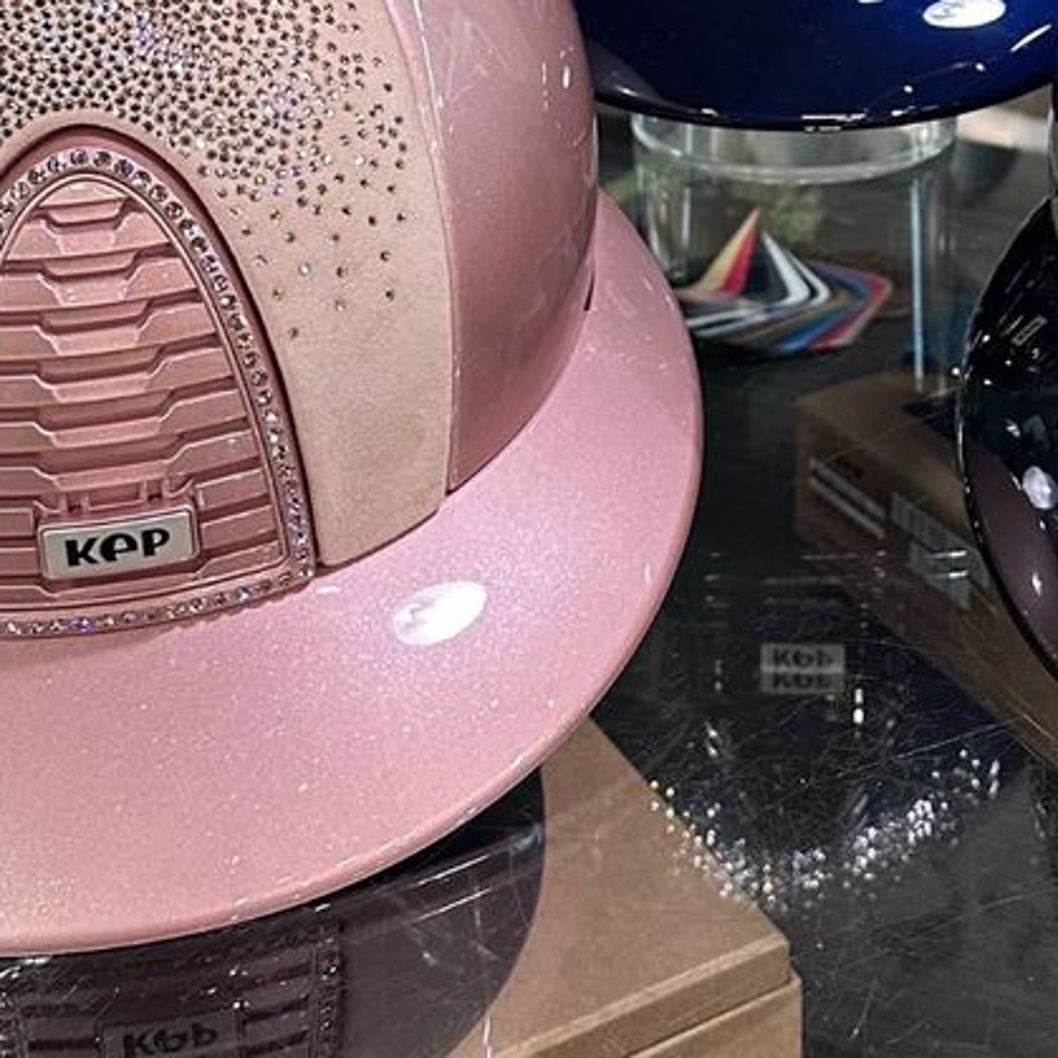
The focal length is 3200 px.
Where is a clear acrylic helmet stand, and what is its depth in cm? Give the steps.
Position in the image: (801, 213)
Endpoints: (637, 185), (945, 241)
Size in the image = √((945 - 637)² + (241 - 185)²) = 313 px
Real size ≈ 10.2 cm
Depth = focal length · real size / size in the image = 3200 · 10.2 / 313 = 104.3 cm
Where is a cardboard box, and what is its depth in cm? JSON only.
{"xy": [968, 622], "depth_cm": 81.4}
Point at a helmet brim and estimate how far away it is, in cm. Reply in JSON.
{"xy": [839, 8], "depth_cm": 88.8}
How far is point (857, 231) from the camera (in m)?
1.022
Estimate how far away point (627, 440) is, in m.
0.745
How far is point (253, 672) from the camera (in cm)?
68.3
